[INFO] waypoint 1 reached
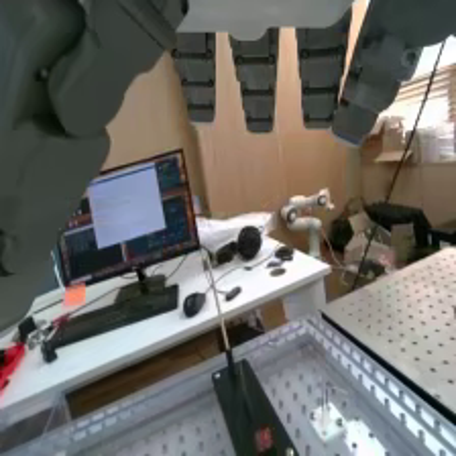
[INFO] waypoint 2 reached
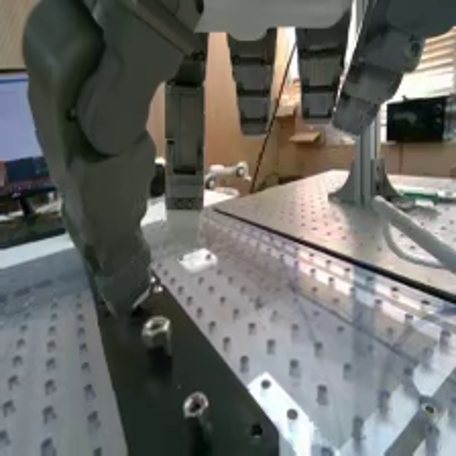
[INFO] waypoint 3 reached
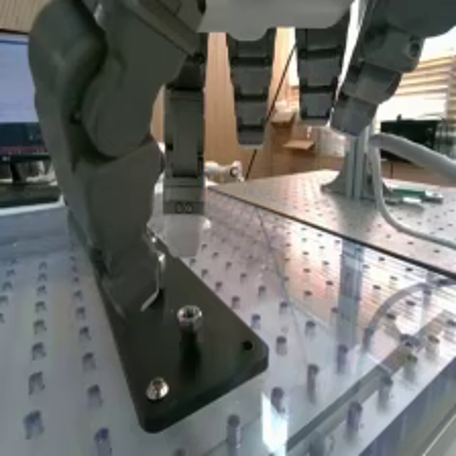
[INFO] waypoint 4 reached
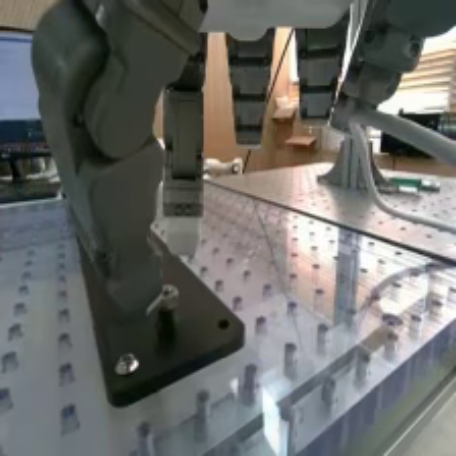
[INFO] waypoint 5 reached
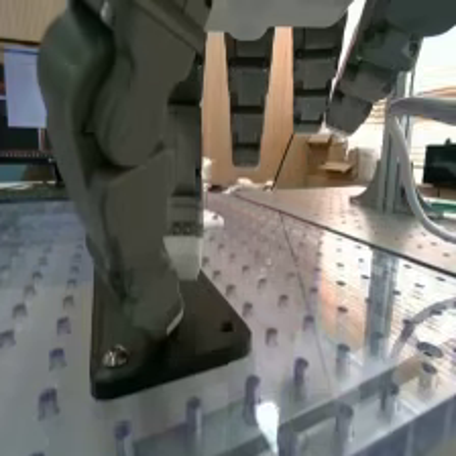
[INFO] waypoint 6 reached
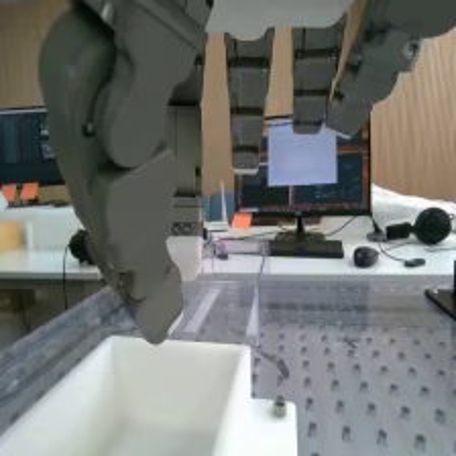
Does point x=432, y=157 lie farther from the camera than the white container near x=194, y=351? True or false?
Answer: true
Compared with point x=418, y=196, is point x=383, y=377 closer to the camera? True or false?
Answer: true
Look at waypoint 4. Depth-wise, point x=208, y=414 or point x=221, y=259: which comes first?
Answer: Looking at point x=208, y=414 and point x=221, y=259, the camera sits closer to point x=208, y=414.
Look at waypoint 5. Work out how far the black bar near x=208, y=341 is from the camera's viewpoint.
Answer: The z-distance from the camera to the black bar near x=208, y=341 is 12 cm.
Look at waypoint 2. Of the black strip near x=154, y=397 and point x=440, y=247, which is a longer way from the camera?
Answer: Given the black strip near x=154, y=397 and point x=440, y=247, the farther one from the lens is the black strip near x=154, y=397.
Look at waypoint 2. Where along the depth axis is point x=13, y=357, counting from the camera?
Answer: The distance between the lens and point x=13, y=357 is 24 cm.
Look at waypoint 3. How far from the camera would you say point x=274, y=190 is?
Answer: Along the camera's viewing axis, point x=274, y=190 is 56 cm out.
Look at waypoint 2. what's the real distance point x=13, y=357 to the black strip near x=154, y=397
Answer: The black strip near x=154, y=397 lies at a distance from point x=13, y=357 of about 15 cm.
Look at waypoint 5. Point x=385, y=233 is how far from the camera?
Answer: Point x=385, y=233 appears at a camera distance of 32 cm.
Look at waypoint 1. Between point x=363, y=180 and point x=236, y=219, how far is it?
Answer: The 3D distance between point x=236, y=219 and point x=363, y=180 comes to 251 cm.
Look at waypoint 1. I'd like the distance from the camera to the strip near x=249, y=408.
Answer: In camera coordinates, the strip near x=249, y=408 has a depth of 40 cm.
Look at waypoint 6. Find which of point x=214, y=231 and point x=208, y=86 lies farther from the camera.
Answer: Of point x=214, y=231 and point x=208, y=86, the more remote from the camera is point x=208, y=86.
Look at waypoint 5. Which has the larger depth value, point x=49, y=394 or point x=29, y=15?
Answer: Of point x=49, y=394 and point x=29, y=15, the one with the larger depth is point x=29, y=15.
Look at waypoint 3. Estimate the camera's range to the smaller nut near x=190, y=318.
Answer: The camera's distance to the smaller nut near x=190, y=318 comes out to 15 cm.
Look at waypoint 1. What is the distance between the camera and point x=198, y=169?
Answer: Point x=198, y=169 appears at a camera distance of 279 cm.
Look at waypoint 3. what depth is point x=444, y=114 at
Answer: Looking through the camera, point x=444, y=114 is about 209 cm away.
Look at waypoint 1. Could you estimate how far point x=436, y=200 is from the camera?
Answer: The distance from the camera to point x=436, y=200 is 250 cm.
